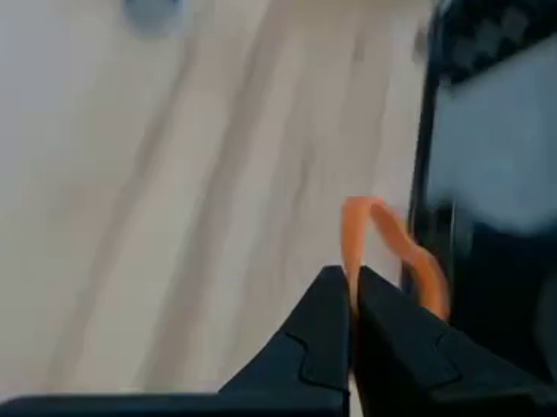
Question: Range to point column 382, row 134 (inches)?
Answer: 17.7 in.

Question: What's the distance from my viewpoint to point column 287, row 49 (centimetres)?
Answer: 41.5 cm.

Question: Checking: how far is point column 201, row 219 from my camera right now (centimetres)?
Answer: 33.4 cm.

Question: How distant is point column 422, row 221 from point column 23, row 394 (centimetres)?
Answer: 31.1 cm.

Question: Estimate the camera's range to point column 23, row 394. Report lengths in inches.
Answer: 10.1 in.

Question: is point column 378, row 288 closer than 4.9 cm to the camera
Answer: Nope.

